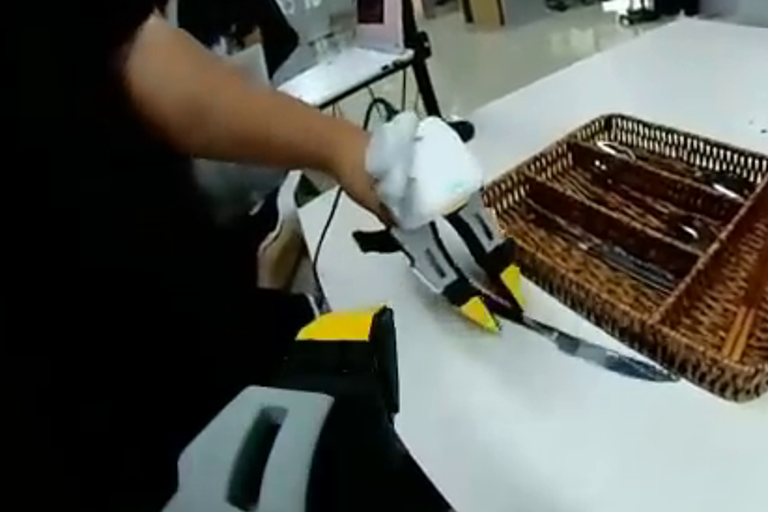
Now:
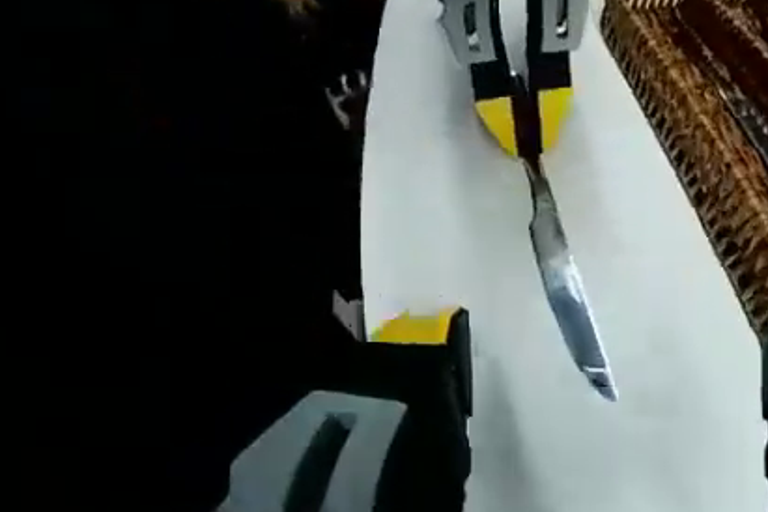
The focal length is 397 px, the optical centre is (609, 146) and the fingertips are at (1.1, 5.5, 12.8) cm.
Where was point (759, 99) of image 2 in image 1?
[610, 235]
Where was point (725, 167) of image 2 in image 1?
[598, 297]
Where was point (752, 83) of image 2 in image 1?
[600, 227]
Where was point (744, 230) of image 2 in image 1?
[630, 325]
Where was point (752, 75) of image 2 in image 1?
[597, 221]
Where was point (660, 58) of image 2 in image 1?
[527, 249]
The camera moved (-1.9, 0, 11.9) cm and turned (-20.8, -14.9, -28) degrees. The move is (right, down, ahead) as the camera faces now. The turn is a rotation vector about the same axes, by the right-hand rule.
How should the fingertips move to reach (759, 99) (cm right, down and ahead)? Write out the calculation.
Same point in image 1: (610, 235)
Lens distortion: too large to triangulate
Depth by eye ≈ 28.1 cm
Right of the camera ≈ 11.3 cm
Down from the camera ≈ -3.5 cm
Offset = (right, down, depth) - fingertips = (11.3, -3.5, 28.1) - (1.1, 5.5, 12.8) = (10.2, -9.0, 15.3) cm
Is that point where the fingertips would close? no
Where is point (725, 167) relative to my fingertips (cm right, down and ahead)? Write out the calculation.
Same point in image 1: (598, 297)
Lens distortion: too large to triangulate
Depth by eye ≈ 20.0 cm
Right of the camera ≈ 6.1 cm
Down from the camera ≈ 1.1 cm
Offset = (right, down, depth) - fingertips = (6.1, 1.1, 20.0) - (1.1, 5.5, 12.8) = (5.0, -4.4, 7.2) cm
Is that point where the fingertips would close? no
